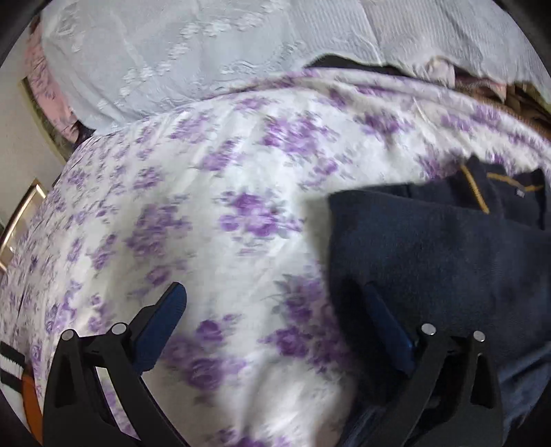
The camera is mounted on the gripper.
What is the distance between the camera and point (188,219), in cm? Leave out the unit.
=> 16.3
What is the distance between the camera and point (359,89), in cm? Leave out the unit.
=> 21.7
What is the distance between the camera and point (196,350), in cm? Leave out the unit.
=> 10.2
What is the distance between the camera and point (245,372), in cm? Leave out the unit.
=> 9.6
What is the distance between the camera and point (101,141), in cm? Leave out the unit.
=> 47.0
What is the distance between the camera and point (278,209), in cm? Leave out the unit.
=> 15.4
